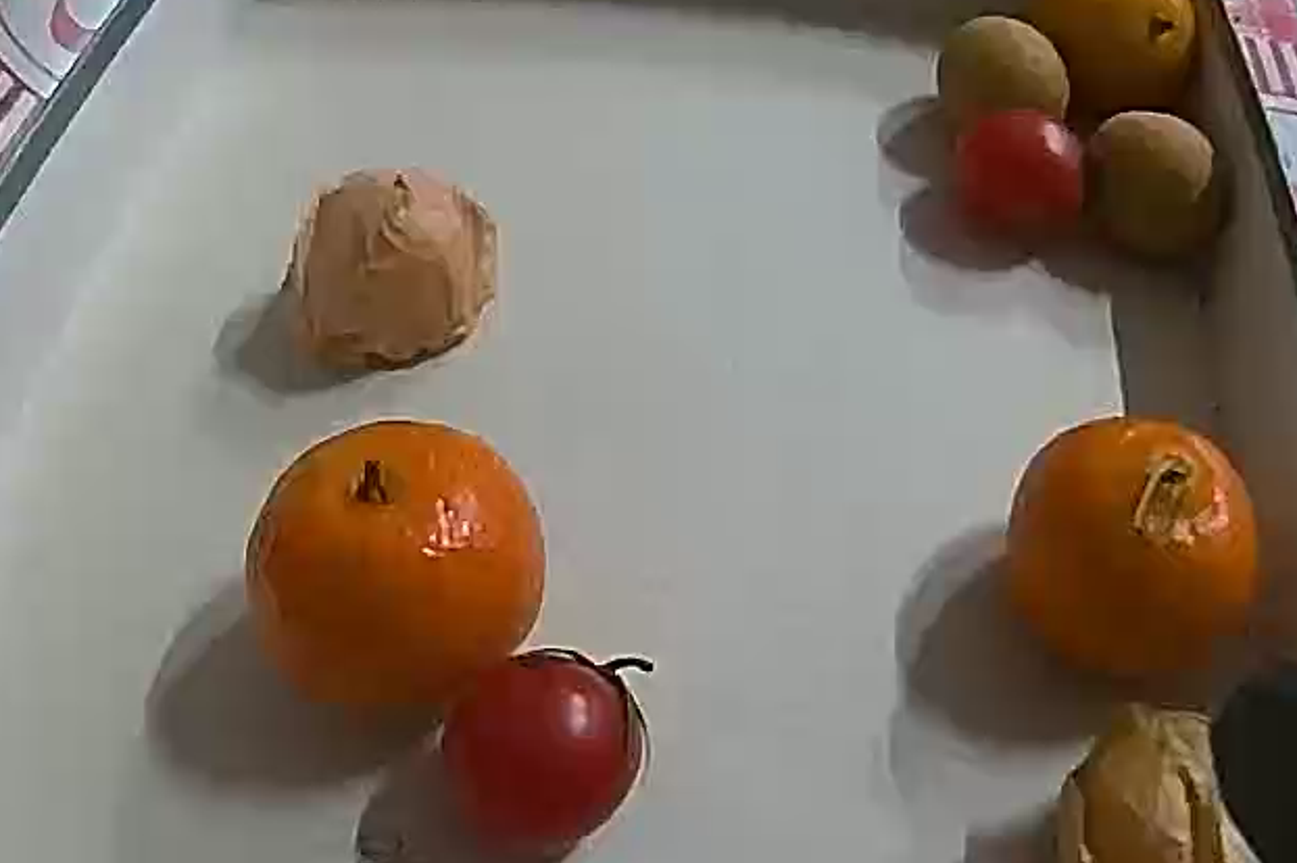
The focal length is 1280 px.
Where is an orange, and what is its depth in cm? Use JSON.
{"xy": [399, 547], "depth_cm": 14.9}
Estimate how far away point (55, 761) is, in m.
0.171
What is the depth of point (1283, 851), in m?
0.082
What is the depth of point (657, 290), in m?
0.209
